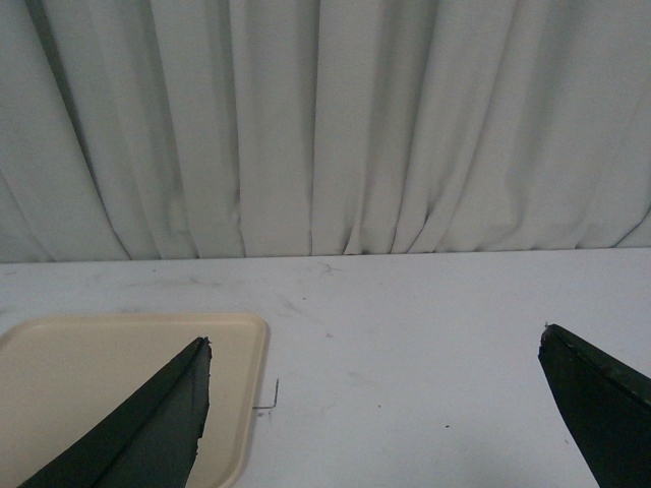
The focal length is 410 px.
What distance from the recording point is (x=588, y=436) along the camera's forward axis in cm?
8.4

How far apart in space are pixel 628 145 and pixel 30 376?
76.8 centimetres

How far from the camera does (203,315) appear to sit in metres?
0.501

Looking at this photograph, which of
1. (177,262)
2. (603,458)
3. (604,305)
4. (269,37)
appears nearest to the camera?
(603,458)

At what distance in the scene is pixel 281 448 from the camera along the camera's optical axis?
1.178 feet

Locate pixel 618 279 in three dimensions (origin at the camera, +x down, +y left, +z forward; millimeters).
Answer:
(43, -422, 578)

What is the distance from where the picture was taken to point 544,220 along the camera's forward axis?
59.7 centimetres

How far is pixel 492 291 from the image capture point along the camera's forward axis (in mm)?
554

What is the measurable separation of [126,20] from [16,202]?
0.993 feet

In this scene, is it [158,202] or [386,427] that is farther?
[158,202]

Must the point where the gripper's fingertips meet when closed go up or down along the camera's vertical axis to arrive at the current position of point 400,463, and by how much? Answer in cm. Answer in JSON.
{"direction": "down", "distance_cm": 16.3}

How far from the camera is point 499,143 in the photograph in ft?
1.705

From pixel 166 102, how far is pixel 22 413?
1.186 feet

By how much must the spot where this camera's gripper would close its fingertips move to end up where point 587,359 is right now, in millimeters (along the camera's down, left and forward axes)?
(0, -46, -18)

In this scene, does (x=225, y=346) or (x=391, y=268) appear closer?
(x=225, y=346)

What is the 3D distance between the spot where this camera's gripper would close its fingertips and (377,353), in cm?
37.2

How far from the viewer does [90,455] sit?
0.209 ft

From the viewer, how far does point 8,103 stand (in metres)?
0.462

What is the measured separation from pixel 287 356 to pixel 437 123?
0.327m

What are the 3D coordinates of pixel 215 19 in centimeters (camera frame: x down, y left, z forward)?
(-24.2, 11.7, 42.5)

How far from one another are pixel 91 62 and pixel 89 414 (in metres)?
0.376

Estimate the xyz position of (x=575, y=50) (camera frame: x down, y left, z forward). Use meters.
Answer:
(-0.227, -0.284, 0.458)

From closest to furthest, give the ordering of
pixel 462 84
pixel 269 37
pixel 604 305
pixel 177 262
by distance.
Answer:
pixel 269 37 → pixel 462 84 → pixel 604 305 → pixel 177 262

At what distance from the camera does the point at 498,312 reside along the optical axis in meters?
0.517

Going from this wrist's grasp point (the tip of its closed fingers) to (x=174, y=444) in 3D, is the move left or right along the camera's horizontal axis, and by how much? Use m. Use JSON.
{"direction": "left", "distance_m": 0.038}

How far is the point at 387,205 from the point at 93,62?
0.396 meters

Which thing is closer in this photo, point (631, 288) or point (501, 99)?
point (501, 99)
